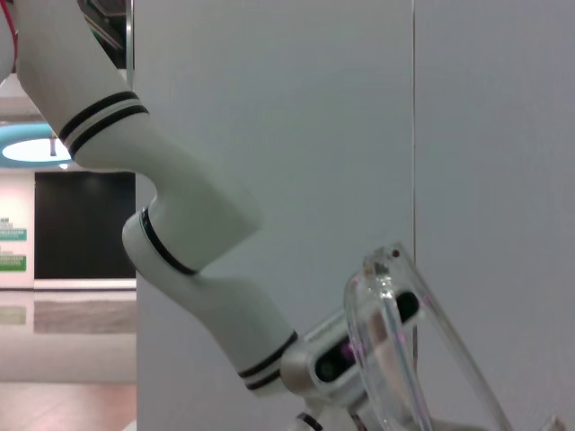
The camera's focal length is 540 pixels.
Prompt: How big is the depth gap between the surface at [128, 335] and the surface at [207, 87]? Give it in inches.
Response: about 160.2 inches

Prompt: Say how much deeper the surface at [54, 236] sits than the surface at [393, 65]. Give it in inches.
Response: about 181.5 inches

Prompt: Are the camera and the surface at [465, 399] separated by more than 50 inches?
Response: no

Prompt: How far is the surface at [201, 378] from me, looking through this camera? Give it in inches.
Response: about 28.7 inches

Prompt: I need to know: is the surface at [518, 304] over 20 inches from the camera?
Response: yes

